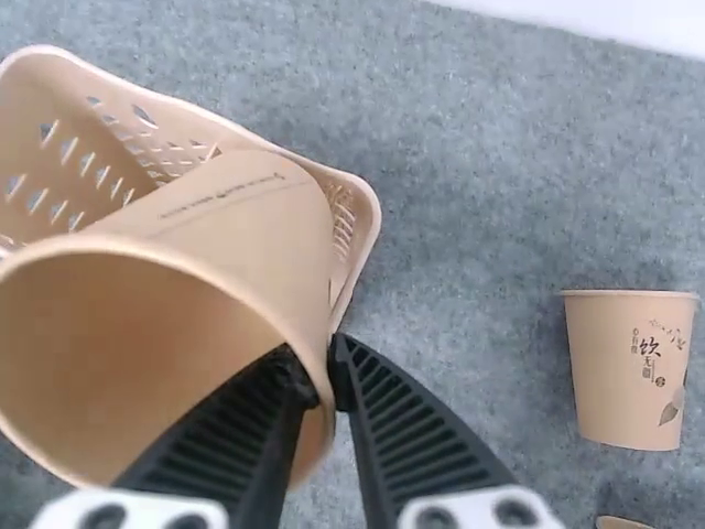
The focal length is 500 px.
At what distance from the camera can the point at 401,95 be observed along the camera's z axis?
372 mm

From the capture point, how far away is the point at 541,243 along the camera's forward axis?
0.350 meters

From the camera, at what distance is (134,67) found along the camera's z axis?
14.52 inches

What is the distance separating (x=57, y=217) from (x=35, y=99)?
2.17 inches

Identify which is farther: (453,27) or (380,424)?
(453,27)

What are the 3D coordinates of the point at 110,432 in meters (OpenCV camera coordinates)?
(-0.069, 0.045, 0.135)

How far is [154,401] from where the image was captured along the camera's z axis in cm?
14.9

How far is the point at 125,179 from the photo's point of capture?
0.259m

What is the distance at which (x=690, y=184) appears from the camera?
0.369 metres

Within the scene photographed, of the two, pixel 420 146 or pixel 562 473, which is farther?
pixel 420 146

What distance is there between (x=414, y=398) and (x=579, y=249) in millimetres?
287

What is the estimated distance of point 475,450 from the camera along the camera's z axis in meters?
0.090

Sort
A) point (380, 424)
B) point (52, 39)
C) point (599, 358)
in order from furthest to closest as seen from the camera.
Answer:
point (52, 39) → point (599, 358) → point (380, 424)

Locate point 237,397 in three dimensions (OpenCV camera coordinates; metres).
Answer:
(-0.026, 0.027, 0.102)

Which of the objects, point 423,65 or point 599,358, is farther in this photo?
point 423,65

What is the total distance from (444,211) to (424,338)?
0.092 m

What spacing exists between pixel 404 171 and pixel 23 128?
22.9 cm

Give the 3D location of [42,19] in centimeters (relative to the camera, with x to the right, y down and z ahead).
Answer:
(-24.6, -18.9, 37.9)

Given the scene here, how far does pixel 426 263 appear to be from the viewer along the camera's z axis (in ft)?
1.112

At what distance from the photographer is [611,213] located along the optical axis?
0.359 metres

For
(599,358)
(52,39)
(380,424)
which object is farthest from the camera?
(52,39)

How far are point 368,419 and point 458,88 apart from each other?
0.331 m

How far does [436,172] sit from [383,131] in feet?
0.161
